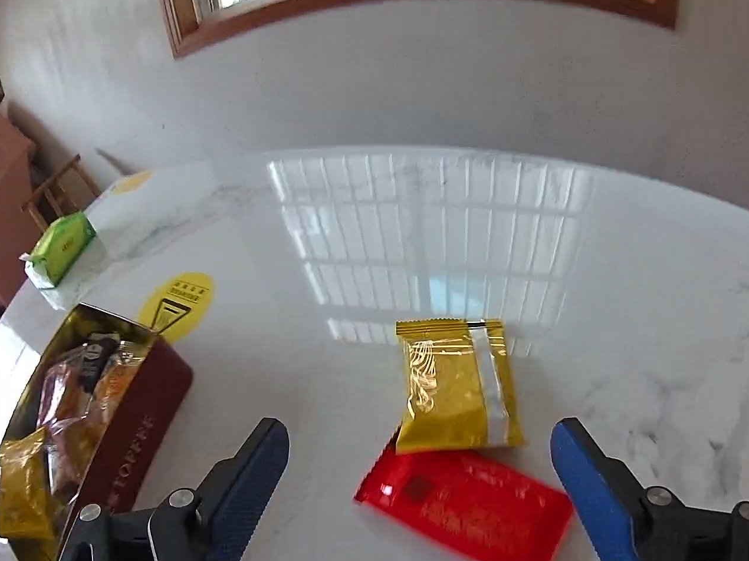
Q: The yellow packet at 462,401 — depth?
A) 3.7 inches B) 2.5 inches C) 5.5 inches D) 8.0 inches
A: D
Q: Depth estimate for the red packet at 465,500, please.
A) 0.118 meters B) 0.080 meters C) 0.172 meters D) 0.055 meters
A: C
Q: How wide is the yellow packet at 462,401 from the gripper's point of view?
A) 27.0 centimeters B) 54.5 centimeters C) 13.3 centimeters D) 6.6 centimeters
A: D
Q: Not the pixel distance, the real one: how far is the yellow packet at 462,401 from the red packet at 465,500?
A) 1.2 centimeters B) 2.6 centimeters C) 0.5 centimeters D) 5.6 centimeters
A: D
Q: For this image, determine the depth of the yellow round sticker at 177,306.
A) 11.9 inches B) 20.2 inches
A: A
